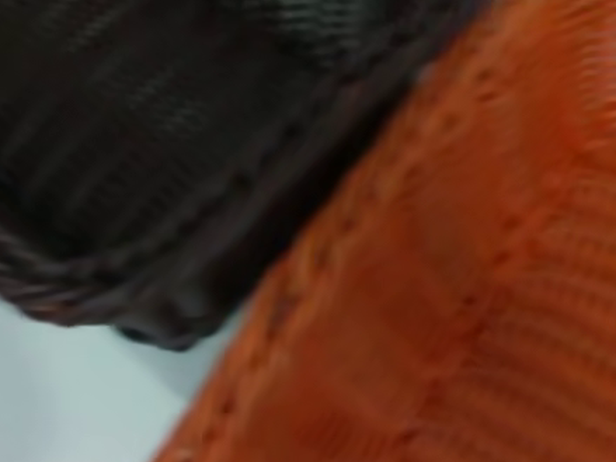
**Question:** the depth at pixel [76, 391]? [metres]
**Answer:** 0.310 m.

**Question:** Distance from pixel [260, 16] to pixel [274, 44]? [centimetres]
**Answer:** Somewhere around 1.5 cm.

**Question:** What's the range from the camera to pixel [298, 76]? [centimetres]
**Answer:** That's 36.1 cm.

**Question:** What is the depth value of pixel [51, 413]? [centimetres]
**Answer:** Pixel [51, 413] sits about 30.7 cm away.

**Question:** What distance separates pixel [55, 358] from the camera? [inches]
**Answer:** Roughly 12.5 in from the viewpoint.

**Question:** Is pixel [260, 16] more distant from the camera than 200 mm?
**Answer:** yep

